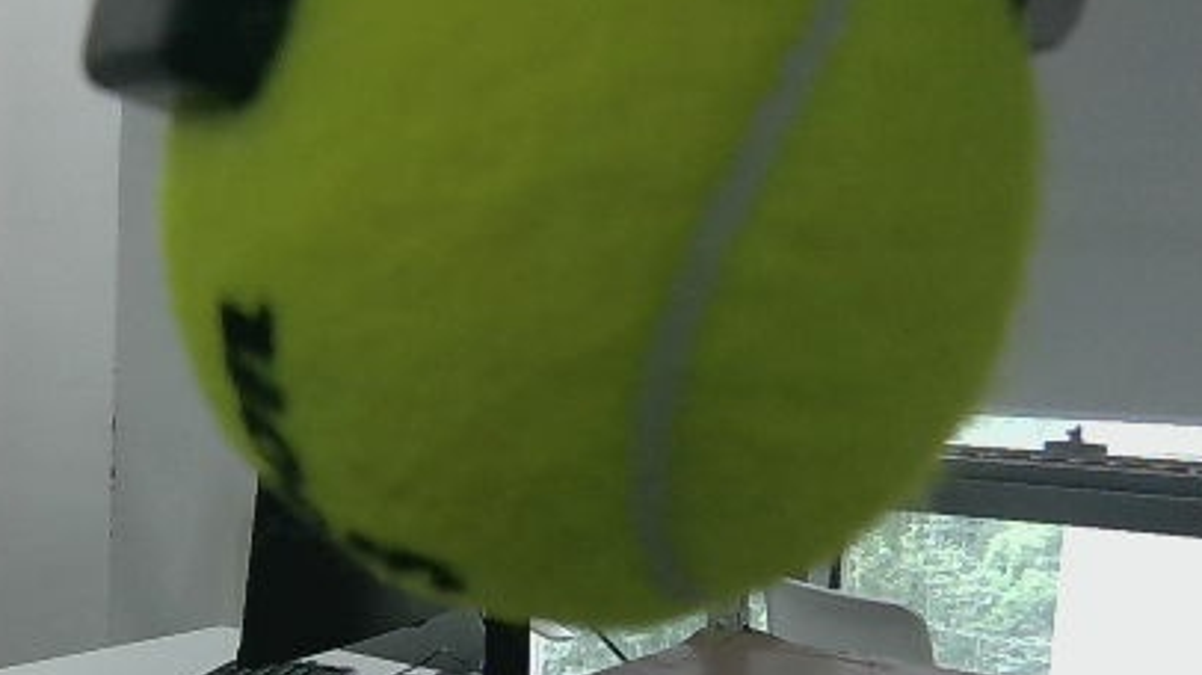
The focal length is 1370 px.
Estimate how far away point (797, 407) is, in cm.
12.1
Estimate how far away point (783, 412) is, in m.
0.121
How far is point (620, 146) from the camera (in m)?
0.106
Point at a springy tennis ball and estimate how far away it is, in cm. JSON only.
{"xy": [596, 256], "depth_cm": 10.8}
